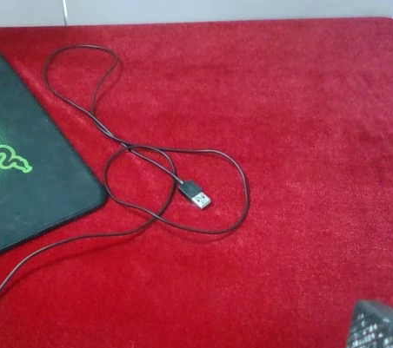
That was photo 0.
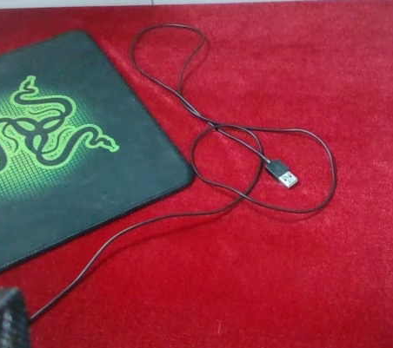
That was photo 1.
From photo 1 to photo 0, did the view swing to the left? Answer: no
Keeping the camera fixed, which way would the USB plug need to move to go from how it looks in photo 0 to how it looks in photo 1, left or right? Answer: right
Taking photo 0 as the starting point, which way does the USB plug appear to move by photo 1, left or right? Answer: right
